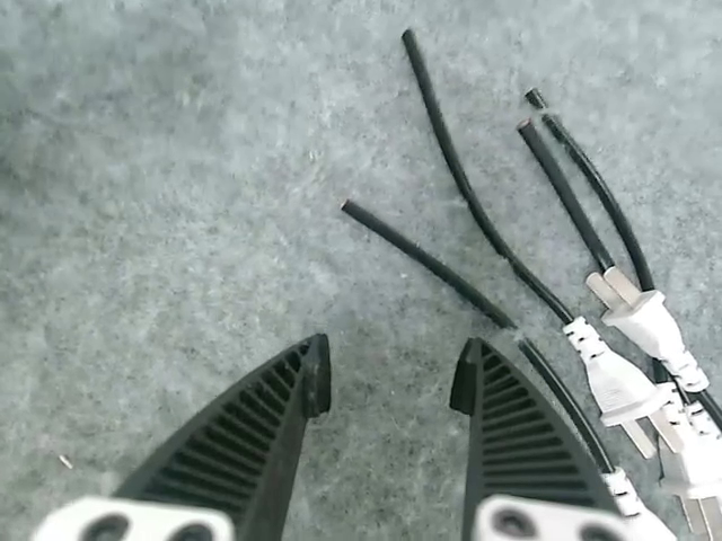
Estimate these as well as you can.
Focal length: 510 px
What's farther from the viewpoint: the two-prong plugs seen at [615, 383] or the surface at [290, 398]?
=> two-prong plugs seen at [615, 383]
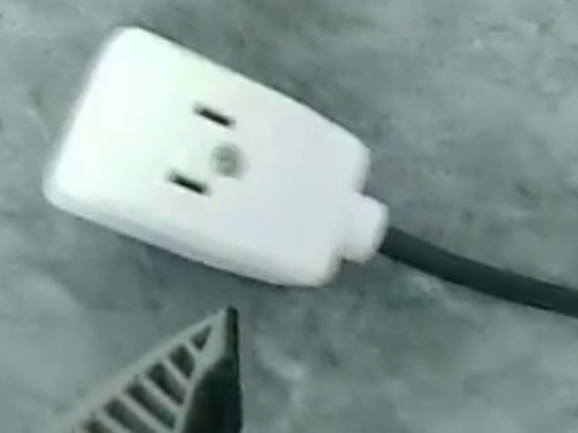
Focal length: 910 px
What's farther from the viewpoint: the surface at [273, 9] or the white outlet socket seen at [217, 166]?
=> surface at [273, 9]
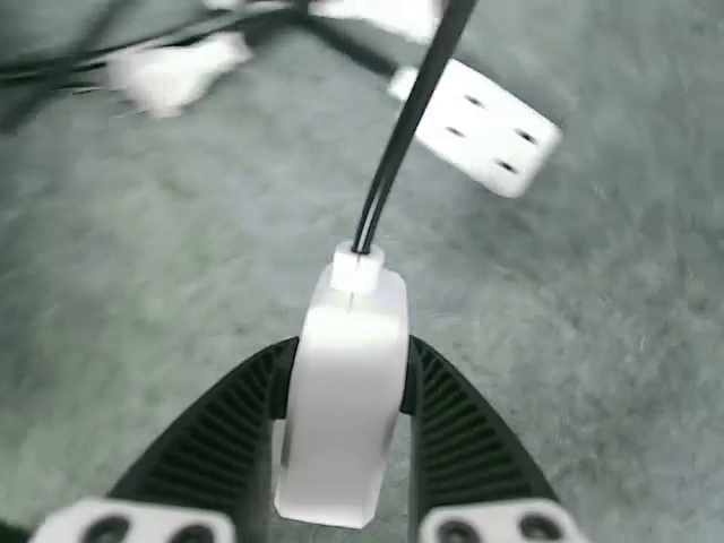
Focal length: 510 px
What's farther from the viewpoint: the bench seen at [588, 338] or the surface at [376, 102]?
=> bench seen at [588, 338]
